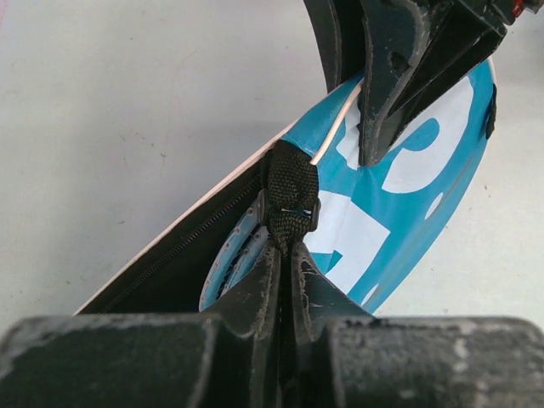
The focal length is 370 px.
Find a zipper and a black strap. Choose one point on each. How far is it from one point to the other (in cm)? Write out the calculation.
Zipper: pixel (252, 186), depth: about 15.0 cm
Black strap: pixel (290, 178), depth: about 13.9 cm
Difference in the image plane: about 1.6 cm
Depth difference = 15.0 - 13.9 = 1.1 cm
Straight-line distance = sqrt(difference in the image plane^2 + depth difference^2) = sqrt(1.6^2 + 1.1^2) = 1.9 cm
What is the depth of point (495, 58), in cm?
36.2
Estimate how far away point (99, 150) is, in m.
0.438
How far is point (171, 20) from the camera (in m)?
0.461
